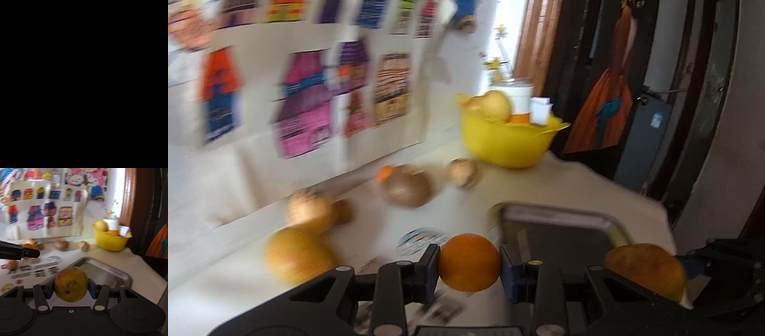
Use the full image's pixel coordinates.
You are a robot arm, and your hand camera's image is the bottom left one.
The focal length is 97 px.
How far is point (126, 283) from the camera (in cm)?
25.8
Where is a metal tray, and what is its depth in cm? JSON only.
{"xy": [119, 275], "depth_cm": 29.4}
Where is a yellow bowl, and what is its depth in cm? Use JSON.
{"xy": [110, 243], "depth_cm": 40.3}
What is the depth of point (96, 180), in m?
0.38
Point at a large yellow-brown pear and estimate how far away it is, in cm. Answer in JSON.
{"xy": [71, 284], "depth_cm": 10.5}
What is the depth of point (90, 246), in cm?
46.7
